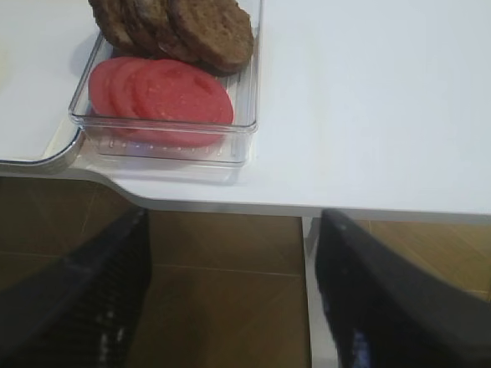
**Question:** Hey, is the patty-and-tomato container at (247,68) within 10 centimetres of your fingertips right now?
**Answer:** No

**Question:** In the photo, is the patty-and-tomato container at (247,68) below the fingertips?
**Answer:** No

